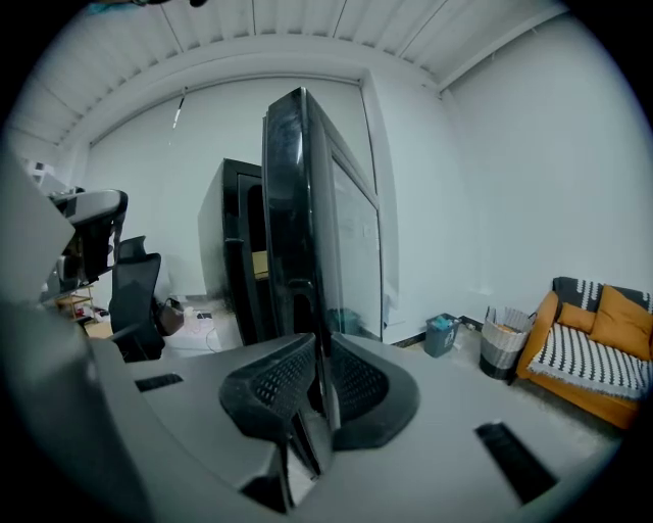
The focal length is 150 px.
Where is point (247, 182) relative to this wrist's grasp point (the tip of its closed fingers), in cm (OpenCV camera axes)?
(-10.3, -15.8, 7.9)

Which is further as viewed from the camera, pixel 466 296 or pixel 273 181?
pixel 466 296

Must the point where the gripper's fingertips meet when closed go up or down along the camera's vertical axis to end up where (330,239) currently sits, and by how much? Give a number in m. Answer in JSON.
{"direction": "up", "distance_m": 0.067}

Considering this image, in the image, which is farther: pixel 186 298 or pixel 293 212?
pixel 186 298

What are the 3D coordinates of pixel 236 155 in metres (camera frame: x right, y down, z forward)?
(-0.686, -0.777, 0.937)

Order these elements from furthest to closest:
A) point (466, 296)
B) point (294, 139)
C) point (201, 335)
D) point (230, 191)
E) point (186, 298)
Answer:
1. point (466, 296)
2. point (186, 298)
3. point (201, 335)
4. point (230, 191)
5. point (294, 139)

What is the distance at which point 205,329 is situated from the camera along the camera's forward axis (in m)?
0.88

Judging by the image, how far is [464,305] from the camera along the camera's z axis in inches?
51.28

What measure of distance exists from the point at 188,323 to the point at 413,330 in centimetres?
173.0

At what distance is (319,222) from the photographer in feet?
0.33

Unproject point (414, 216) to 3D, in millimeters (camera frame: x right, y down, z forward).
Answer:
(654, -321, 1045)

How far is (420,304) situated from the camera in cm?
112.4

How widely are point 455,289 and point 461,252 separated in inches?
14.17

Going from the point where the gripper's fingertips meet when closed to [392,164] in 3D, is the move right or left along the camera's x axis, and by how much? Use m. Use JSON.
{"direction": "right", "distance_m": 0.479}

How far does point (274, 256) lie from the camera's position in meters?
0.10

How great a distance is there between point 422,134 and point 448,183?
0.50 m

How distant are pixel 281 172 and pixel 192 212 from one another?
4.268 feet

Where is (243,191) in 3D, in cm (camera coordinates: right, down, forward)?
(-11.3, -9.0, 18.3)

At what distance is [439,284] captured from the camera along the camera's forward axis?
115.7 cm

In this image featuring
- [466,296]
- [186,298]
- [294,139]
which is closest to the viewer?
[294,139]

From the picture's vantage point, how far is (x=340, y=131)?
108.9 centimetres

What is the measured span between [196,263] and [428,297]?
1.85 m

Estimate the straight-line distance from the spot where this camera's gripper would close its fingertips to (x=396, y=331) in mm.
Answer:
1243

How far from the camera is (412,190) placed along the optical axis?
3.368ft

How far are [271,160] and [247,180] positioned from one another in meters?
0.12

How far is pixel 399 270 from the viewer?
3.438 ft
